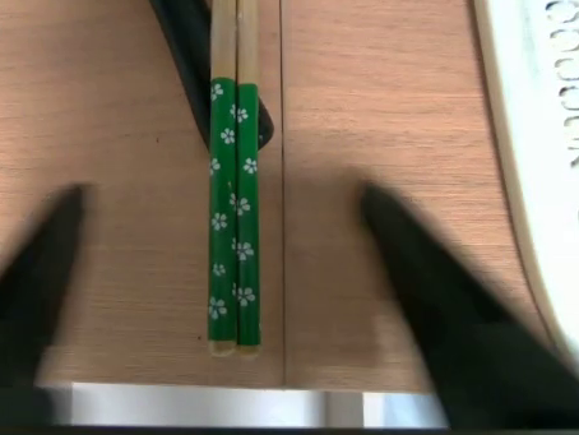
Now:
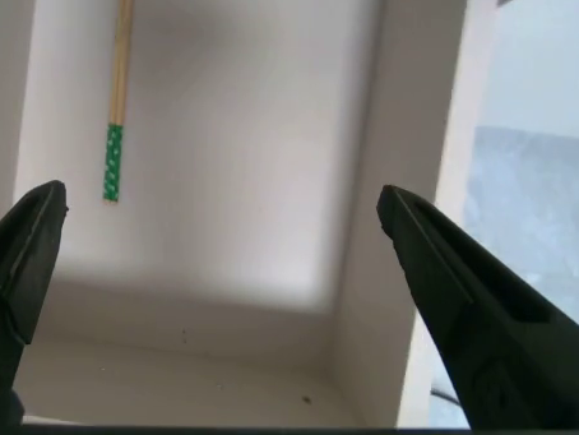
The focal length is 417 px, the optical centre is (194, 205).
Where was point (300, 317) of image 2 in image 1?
out of view
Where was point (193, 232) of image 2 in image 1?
out of view
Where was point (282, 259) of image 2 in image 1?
out of view
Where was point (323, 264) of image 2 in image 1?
out of view
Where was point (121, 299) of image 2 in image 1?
out of view
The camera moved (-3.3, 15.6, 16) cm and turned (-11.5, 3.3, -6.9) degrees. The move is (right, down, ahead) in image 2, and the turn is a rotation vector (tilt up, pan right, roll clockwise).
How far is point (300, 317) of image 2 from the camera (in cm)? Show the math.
Same point in image 1: out of view, so can't triangulate
Depth ≈ 39.1 cm
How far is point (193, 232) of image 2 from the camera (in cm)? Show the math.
Same point in image 1: out of view, so can't triangulate
Depth ≈ 39.3 cm
